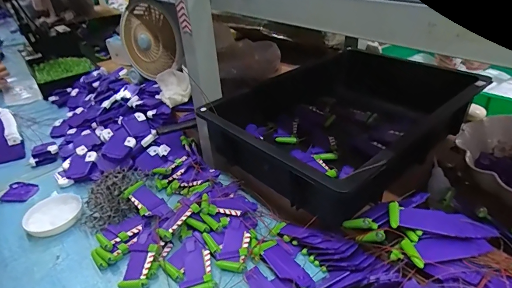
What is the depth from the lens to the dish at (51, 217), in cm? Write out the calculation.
Edges: (23, 229), (80, 197)
Physical size across the view ~ 11.4 cm
Apparent size = sqrt((80 - 23)**2 + (229 - 197)**2) = 65 px
Focal length ~ 340 px
Depth = focal length * physical size / apparent size = 340 * 11.4 / 65 = 59.6 cm
